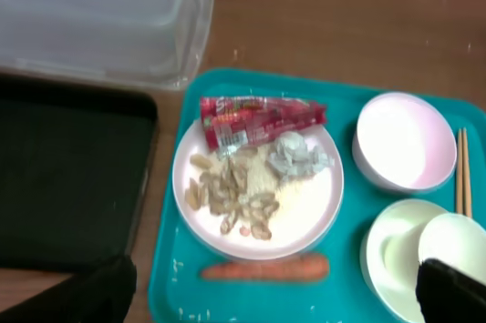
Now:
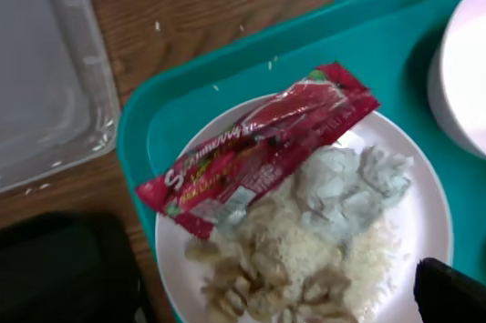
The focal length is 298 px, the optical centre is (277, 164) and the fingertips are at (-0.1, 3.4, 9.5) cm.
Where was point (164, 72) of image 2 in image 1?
[233, 68]
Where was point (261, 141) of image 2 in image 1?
[268, 109]
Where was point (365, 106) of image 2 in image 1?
[320, 120]
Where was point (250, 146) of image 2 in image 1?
[262, 109]
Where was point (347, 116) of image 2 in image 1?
[312, 120]
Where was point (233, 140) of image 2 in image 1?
[257, 101]
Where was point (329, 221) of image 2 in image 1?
[286, 159]
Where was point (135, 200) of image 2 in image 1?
[181, 116]
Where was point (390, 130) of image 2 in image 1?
[328, 141]
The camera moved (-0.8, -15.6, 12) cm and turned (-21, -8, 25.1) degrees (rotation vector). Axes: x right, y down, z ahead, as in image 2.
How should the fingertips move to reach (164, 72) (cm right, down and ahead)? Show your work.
In image 1: (233, 68)
Lens distortion: small
Without the rotation = (233, 68) rotated by (21, 8, -25.1) degrees = (200, -42)
Parallax in y = -42 - 72 = -114 px
Pixels from centre = -42 - 164 = -206 px
Depth = (focal length * move down - pixels from centre * move ahead) / parallax = (298 * (-15.6) - (-206) * 12) / (-114) = (-4648.8 - (-2472)) / (-114) = -2176.8 / (-114) = 19.1 cm
Right of the camera = (x - centre x) * depth / focal length = (164 - 277) * 19.1 / 298 = -7.2 cm
Down from the camera = (y - centre y) * depth / focal length = (72 - 164) * 19.1 / 298 = -5.9 cm
From the fingertips = (right, down, depth) - fingertips = (-7.2, -5.9, 19.1) - (-0.1, 3.4, 9.5) = (-7.1, -9.3, 9.6) cm
Is that point where the fingertips would close? no
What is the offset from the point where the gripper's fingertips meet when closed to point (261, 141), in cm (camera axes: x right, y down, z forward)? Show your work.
In image 1: (268, 109)
Lens distortion: small
Without the rotation = (268, 109) rotated by (21, 8, -25.1) degrees = (258, -13)
Parallax in y = -13 - 141 = -154 px
Pixels from centre = -13 - 164 = -177 px
Depth = (focal length * move down - pixels from centre * move ahead) / parallax = (298 * (-15.6) - (-177) * 12) / (-154) = (-4648.8 - (-2124)) / (-154) = -2524.8 / (-154) = 16.4 cm
Right of the camera = (x - centre x) * depth / focal length = (261 - 277) * 16.4 / 298 = -0.9 cm
Down from the camera = (y - centre y) * depth / focal length = (141 - 164) * 16.4 / 298 = -1.3 cm
From the fingertips = (right, down, depth) - fingertips = (-0.9, -1.3, 16.4) - (-0.1, 3.4, 9.5) = (-0.8, -4.7, 6.9) cm
Is that point where the fingertips would close? no
